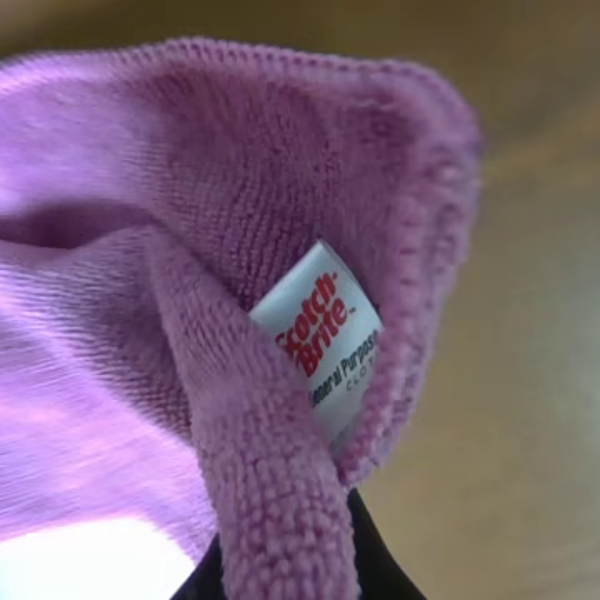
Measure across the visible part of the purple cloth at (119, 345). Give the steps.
True size ≈ 13.0 cm
Edges: (119, 52), (119, 514)
Size in pixels = 514 - 52 = 462 px
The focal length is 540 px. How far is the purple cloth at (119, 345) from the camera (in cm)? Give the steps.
Distance = focal length · true size / size in pixels = 540 · 13.0 / 462 = 15.2 cm
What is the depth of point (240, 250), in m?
0.133
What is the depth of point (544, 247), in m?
0.174
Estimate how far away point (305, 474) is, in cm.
8.0
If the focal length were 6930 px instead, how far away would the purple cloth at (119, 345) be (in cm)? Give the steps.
Distance = focal length · true size / size in pixels = 6930 · 13.0 / 462 = 195.0 cm
